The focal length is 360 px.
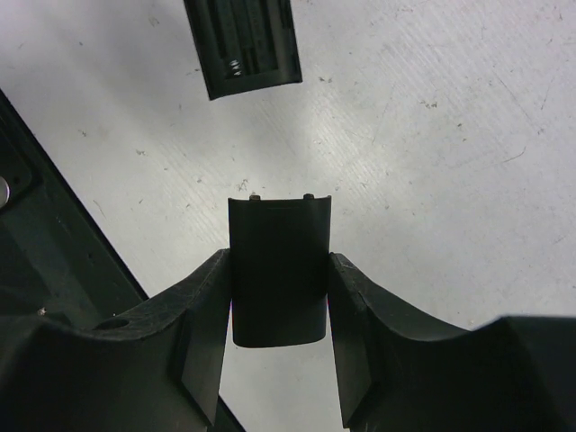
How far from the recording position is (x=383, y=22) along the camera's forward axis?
0.861 feet

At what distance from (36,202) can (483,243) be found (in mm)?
358

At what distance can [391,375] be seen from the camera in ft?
0.21

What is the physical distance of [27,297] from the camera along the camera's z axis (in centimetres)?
29.7

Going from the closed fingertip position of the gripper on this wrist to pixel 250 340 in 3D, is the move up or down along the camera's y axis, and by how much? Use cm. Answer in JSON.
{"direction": "down", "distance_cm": 3.0}

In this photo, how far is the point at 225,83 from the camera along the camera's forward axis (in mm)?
139

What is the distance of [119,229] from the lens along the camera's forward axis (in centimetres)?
28.9

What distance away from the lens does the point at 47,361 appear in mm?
38

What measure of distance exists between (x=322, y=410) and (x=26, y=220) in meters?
0.29

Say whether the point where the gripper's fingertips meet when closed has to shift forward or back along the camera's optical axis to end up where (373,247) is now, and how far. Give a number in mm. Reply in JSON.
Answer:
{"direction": "forward", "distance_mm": 119}

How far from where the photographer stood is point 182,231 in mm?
283

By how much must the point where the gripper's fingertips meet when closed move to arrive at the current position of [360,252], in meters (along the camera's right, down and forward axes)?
(0.059, 0.010, 0.120)

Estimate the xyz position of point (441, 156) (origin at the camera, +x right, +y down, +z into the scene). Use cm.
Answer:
(11.5, -4.3, 26.1)

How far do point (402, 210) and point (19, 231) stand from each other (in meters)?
0.32

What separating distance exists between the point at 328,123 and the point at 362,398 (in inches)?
8.56

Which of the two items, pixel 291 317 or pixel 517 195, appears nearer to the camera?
pixel 291 317

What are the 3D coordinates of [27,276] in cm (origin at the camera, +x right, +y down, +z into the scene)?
(-21.9, 5.2, 29.6)

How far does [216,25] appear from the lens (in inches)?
5.17

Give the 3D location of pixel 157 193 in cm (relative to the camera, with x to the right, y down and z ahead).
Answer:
(-10.4, -1.8, 28.4)

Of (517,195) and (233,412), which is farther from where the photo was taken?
(233,412)

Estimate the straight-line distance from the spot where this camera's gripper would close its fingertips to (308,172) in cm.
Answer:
13.4

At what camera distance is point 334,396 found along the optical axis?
0.27m

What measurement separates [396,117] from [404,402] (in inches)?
9.29

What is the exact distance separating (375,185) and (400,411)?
21.5cm

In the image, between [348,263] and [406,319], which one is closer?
[406,319]

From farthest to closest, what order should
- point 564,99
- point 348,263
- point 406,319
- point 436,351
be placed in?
point 564,99 > point 348,263 > point 406,319 > point 436,351

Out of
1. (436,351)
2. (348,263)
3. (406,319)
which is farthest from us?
(348,263)
